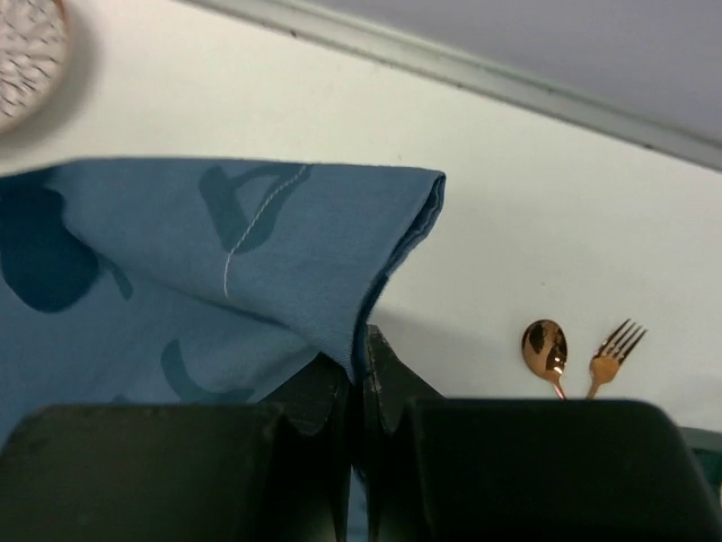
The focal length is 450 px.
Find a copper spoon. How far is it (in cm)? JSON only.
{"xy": [543, 341], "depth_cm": 35.8}
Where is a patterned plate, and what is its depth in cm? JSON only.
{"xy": [34, 25], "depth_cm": 40.9}
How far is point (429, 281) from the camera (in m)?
0.381
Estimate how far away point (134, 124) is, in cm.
40.5
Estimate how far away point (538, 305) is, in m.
0.379
